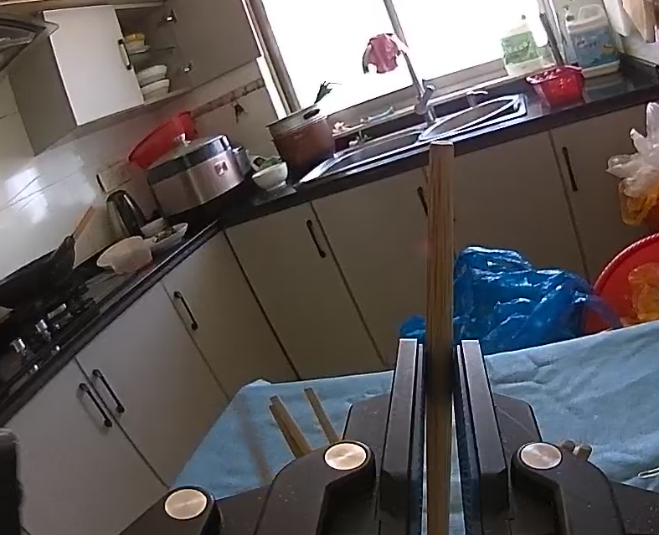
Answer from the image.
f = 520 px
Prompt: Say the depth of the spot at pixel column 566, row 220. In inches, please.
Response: Somewhere near 51.9 inches.

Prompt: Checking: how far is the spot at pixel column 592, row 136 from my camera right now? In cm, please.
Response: That's 119.5 centimeters.

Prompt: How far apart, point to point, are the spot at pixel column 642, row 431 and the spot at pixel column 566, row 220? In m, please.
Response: That's roughly 1.068 meters.

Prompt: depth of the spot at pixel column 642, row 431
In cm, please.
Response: 36.4 centimeters or so.

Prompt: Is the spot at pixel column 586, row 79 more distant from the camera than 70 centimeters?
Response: yep

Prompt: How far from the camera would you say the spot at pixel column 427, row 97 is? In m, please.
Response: Close to 1.635 meters.

